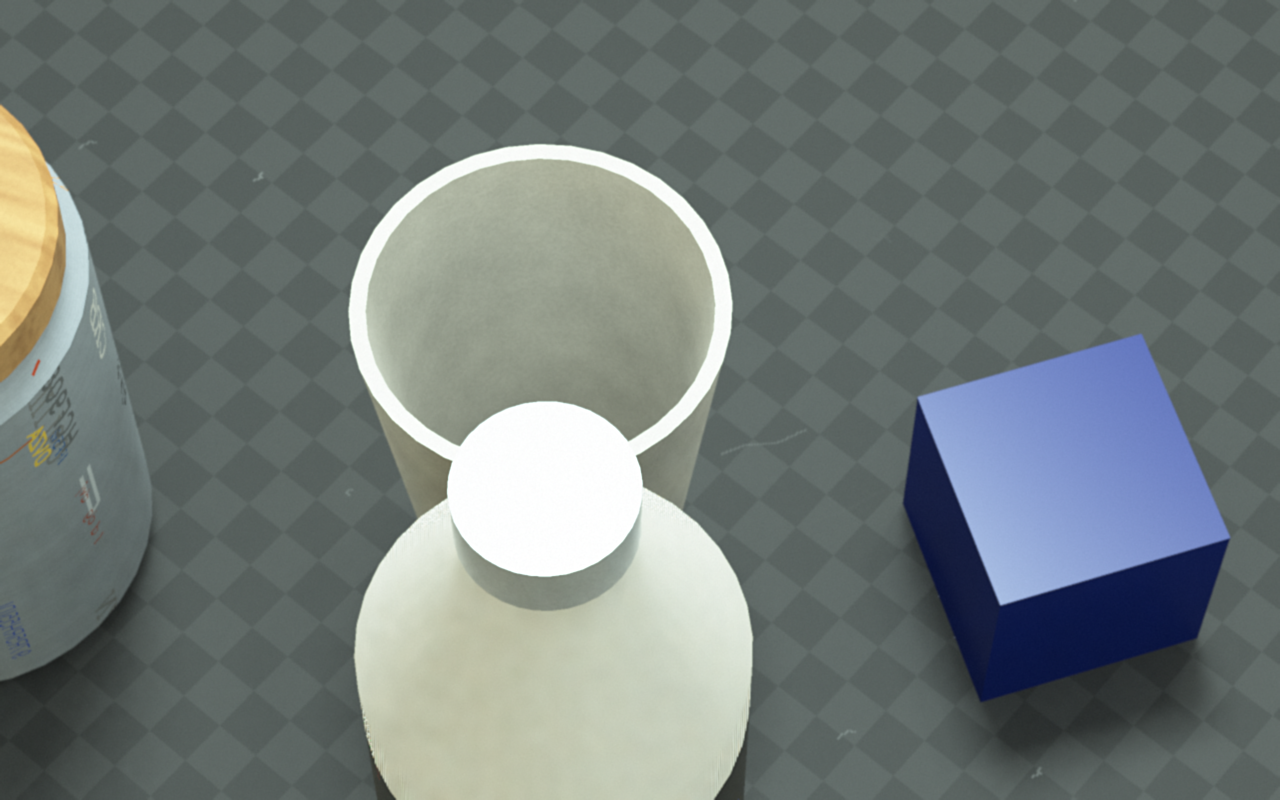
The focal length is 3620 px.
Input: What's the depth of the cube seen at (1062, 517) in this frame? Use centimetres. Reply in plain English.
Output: Its depth is about 72.4 centimeters.
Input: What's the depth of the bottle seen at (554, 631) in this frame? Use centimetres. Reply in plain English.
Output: Its depth is about 57.4 centimeters.
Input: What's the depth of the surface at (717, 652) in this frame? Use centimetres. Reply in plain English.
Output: Its depth is about 60.2 centimeters.
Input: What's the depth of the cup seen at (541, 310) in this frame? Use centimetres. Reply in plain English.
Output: Its depth is about 74.4 centimeters.
